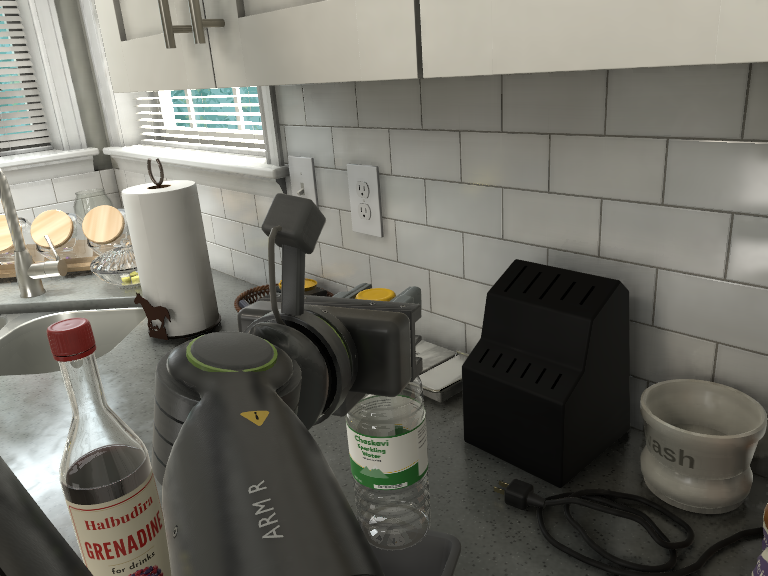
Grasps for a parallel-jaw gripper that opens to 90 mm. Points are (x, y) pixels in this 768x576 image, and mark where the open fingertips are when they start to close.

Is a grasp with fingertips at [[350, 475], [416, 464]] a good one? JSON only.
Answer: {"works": false, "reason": "finger_hits_object"}

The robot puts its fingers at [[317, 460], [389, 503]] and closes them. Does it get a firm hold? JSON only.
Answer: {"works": false, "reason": "slips"}

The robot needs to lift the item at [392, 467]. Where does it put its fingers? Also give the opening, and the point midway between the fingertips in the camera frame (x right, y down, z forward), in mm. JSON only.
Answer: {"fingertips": [[340, 465], [437, 459]], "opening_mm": 77, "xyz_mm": [4, 139, 496]}

